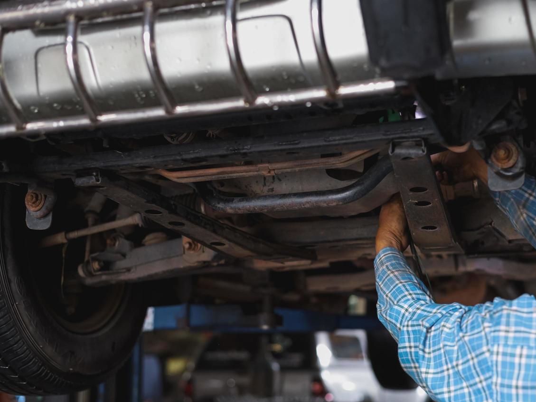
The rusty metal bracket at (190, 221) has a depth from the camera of 2.22 m.
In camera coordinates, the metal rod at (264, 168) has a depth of 2.04 m.
